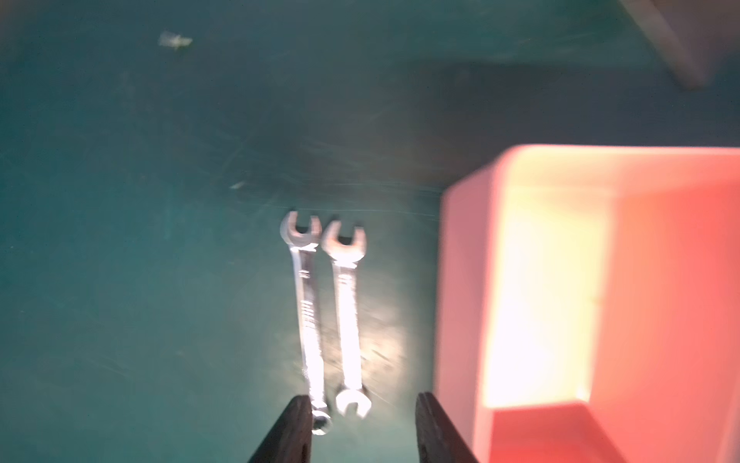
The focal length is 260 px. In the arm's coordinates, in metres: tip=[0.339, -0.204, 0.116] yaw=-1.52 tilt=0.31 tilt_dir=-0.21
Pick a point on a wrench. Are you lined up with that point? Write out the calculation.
Wrench: pixel (345, 254)
Where the gripper would land: (356, 284)
Offset right in the picture ≈ -0.007 m
Offset up in the picture ≈ 0.022 m
Picture right, in the arm's axes = (cos(yaw), sin(yaw)) = (cos(-1.52), sin(-1.52)) = (0.051, -0.999)
Picture up, in the arm's axes = (-sin(yaw), cos(yaw)) = (0.999, 0.051)
Move = offset right × picture right + offset up × picture up = -0.007 × (0.051, -0.999) + 0.022 × (0.999, 0.051) = (0.022, 0.008) m
Goal = tip + move = (0.339, -0.204) + (0.022, 0.008) = (0.361, -0.196) m
Length of the move = √(0.022² + 0.008²) = 0.023 m
Lined up (within 0.02 m)? 0.023 ≥ 0.02, so no
